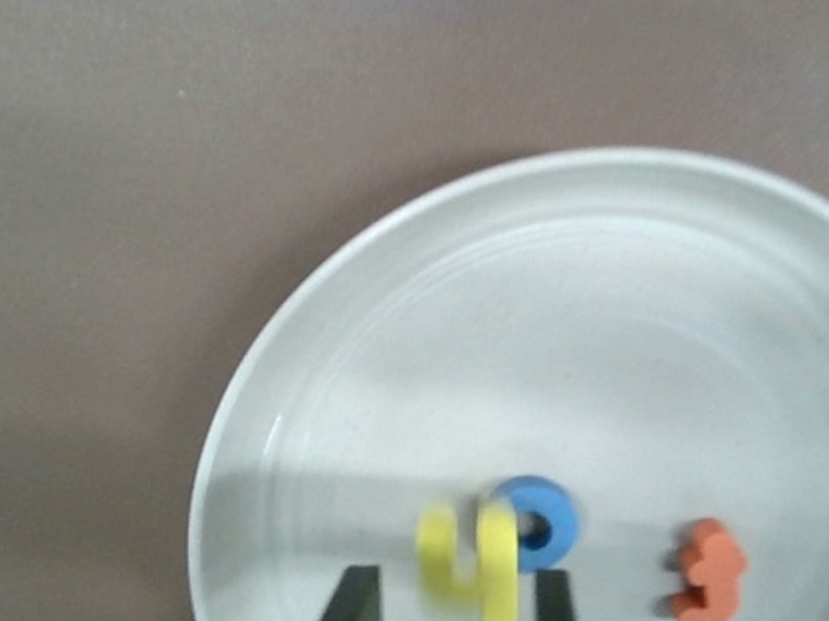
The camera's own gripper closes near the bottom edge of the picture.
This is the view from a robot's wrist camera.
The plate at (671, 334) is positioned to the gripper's right.
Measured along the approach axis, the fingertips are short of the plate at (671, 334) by 0.039 m.
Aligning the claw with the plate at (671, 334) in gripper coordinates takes 0.052 m right and 0.056 m up.
